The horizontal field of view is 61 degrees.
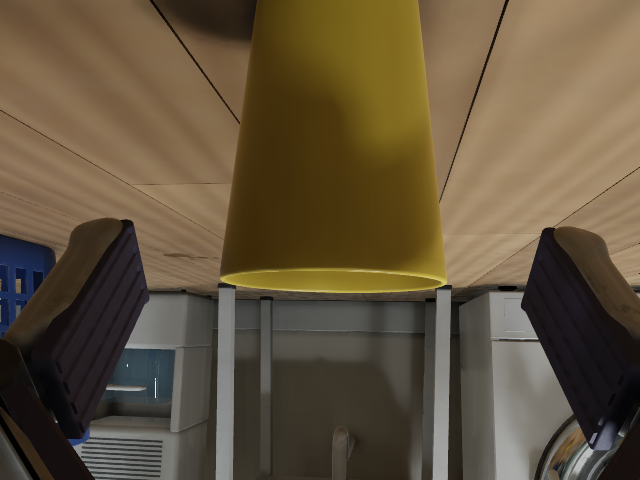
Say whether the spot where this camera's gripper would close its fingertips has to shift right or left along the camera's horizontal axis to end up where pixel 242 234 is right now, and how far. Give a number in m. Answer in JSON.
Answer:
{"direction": "left", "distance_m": 0.027}

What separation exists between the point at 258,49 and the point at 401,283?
0.10 meters

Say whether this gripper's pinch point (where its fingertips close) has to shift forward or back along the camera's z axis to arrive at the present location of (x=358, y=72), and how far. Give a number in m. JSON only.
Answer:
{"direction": "forward", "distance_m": 0.023}

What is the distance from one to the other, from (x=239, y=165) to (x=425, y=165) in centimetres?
5.7

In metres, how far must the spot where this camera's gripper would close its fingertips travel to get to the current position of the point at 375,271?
0.01

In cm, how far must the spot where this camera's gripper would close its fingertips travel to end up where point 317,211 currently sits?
1.8

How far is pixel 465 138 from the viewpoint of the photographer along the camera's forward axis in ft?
1.06

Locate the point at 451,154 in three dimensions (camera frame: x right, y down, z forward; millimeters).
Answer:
(85, -55, 352)

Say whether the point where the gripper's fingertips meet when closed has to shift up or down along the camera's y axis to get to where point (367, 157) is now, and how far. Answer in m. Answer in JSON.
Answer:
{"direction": "up", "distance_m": 0.029}

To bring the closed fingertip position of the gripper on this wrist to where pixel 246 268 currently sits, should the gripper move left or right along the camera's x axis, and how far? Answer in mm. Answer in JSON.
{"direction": "left", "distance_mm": 25}

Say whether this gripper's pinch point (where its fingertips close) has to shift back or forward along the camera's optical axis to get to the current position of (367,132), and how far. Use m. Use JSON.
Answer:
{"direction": "forward", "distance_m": 0.018}

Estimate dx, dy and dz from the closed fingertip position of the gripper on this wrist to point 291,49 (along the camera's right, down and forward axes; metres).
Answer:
(-0.013, -0.063, 0.028)

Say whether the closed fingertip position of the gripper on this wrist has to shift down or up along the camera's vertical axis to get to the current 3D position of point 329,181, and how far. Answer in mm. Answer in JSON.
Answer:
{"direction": "up", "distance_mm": 22}

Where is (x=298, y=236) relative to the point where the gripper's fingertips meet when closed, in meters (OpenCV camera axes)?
(-0.010, -0.006, 0.011)

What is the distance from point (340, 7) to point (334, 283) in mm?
101

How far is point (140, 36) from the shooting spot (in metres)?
0.22

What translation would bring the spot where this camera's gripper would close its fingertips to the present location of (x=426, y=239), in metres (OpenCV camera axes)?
(0.027, -0.006, 0.021)

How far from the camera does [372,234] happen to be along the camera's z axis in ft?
0.48

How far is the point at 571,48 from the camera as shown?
22.2cm

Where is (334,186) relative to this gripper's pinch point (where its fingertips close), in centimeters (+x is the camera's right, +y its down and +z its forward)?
(0.0, -2.0, 1.3)
